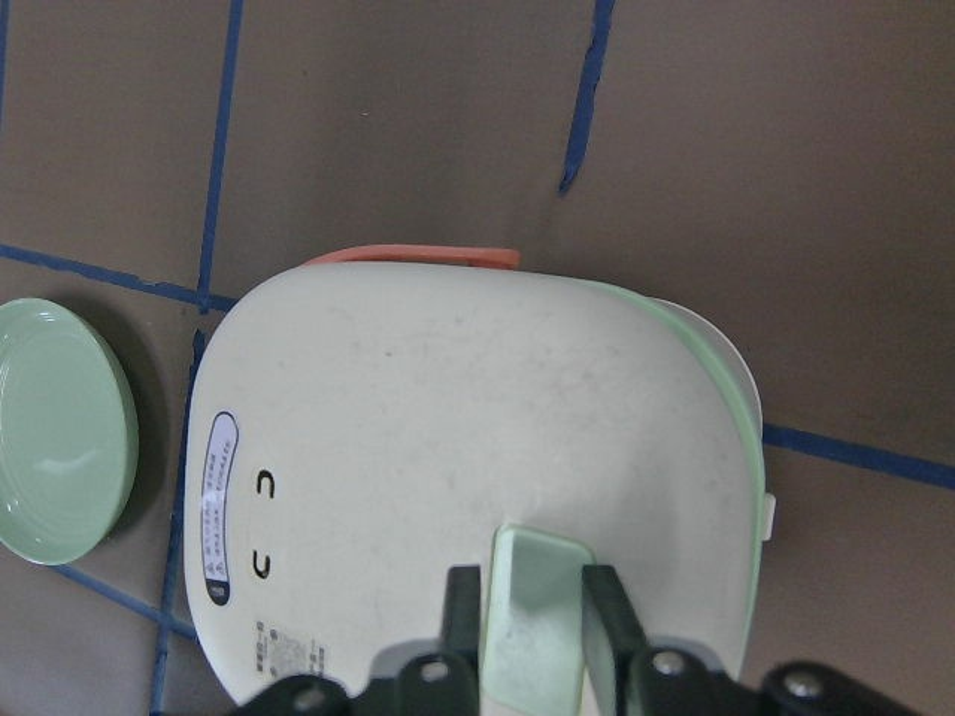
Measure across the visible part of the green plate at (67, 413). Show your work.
Real size ≈ 18.7 cm
Opposite edges: (68, 312), (68, 561)
Apparent size = 561 − 312 = 249 px
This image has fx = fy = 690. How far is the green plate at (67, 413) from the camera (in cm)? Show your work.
Distance from the camera = focal length × real size / apparent size = 690 × 18.7 / 249 = 51.8 cm
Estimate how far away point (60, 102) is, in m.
0.52
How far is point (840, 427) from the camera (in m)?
0.32
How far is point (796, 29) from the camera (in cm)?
31.6
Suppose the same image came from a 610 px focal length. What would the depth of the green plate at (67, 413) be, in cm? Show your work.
Distance from the camera = focal length × real size / apparent size = 610 × 18.7 / 249 = 45.8 cm
